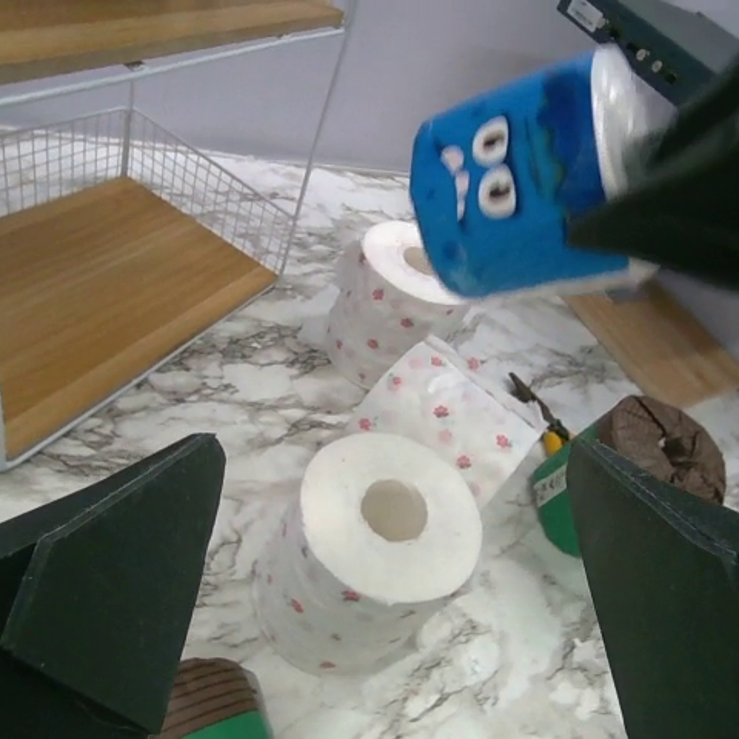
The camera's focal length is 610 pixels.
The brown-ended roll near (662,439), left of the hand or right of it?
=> right
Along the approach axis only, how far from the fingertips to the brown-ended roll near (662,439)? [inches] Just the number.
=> 7.2
